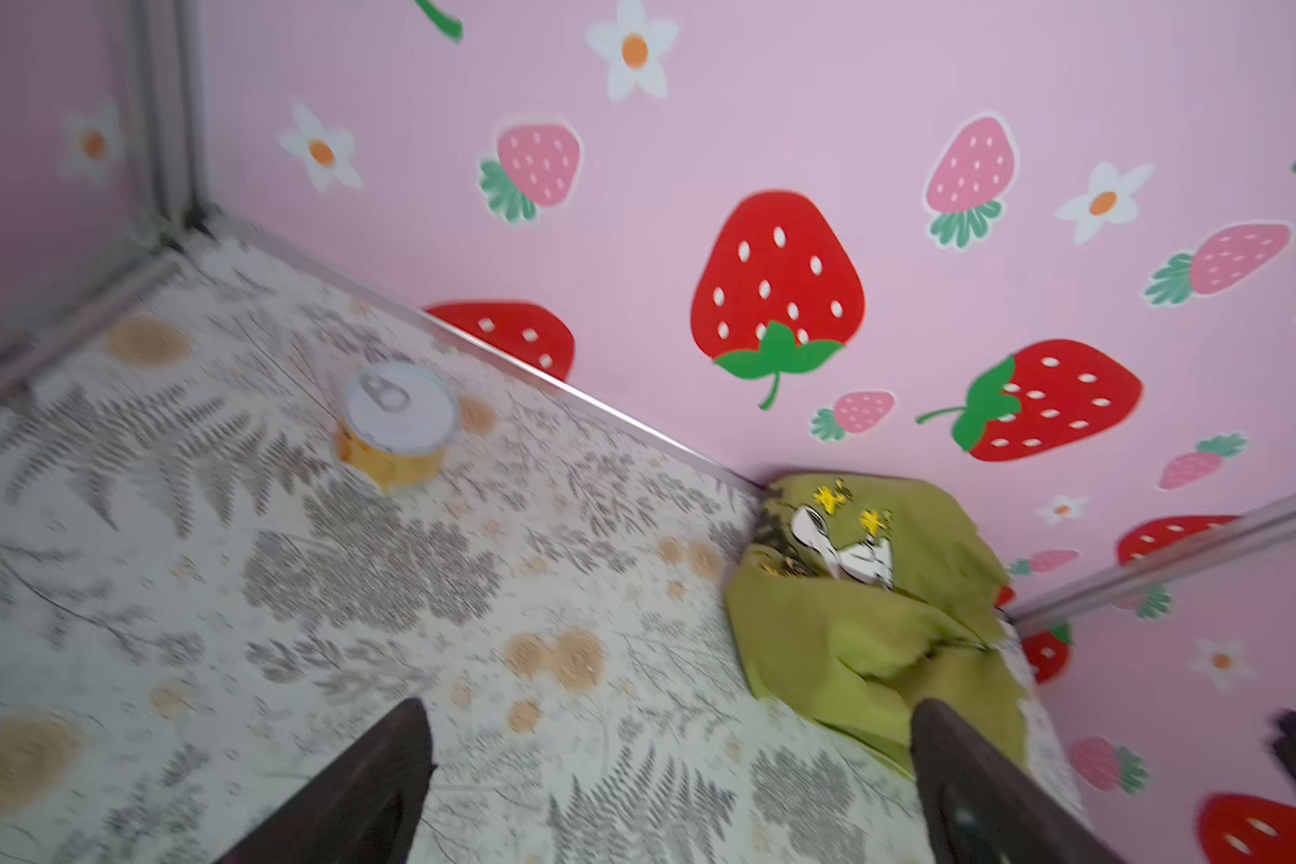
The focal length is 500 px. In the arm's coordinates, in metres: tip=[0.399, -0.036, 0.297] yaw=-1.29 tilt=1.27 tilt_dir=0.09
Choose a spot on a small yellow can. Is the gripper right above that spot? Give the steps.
Small yellow can: pixel (394, 434)
Going straight down, the gripper lands: below the image
Error right in the image: about -0.084 m
Error up in the image: about 0.210 m
Image right, in the arm's axes = (cos(yaw), sin(yaw)) = (cos(-1.29), sin(-1.29)) = (0.277, -0.961)
Image up, in the arm's axes = (-sin(yaw), cos(yaw)) = (0.961, 0.277)
Move = error right * image right + error up * image up = -0.084 * (0.277, -0.961) + 0.210 * (0.961, 0.277) = (0.179, 0.139) m
New position = tip + move = (0.399, -0.036) + (0.179, 0.139) = (0.578, 0.103) m
Length of the move = sqrt(0.179^2 + 0.139^2) = 0.227 m
Lined up (within 0.02 m)? 0.227 >= 0.02, so no
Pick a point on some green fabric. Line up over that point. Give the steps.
Green fabric: pixel (851, 648)
Going straight down, the gripper lands: below the image
Error right in the image: about 0.333 m
Error up in the image: about 0.156 m
Image right, in the arm's axes = (cos(yaw), sin(yaw)) = (cos(-1.29), sin(-1.29)) = (0.277, -0.961)
Image up, in the arm's axes = (-sin(yaw), cos(yaw)) = (0.961, 0.277)
Move = error right * image right + error up * image up = 0.333 * (0.277, -0.961) + 0.156 * (0.961, 0.277) = (0.242, -0.277) m
New position = tip + move = (0.399, -0.036) + (0.242, -0.277) = (0.641, -0.313) m
Length of the move = sqrt(0.242^2 + (-0.277)^2) = 0.368 m
Lined up already (within 0.02 m)? 0.368 >= 0.02, so no
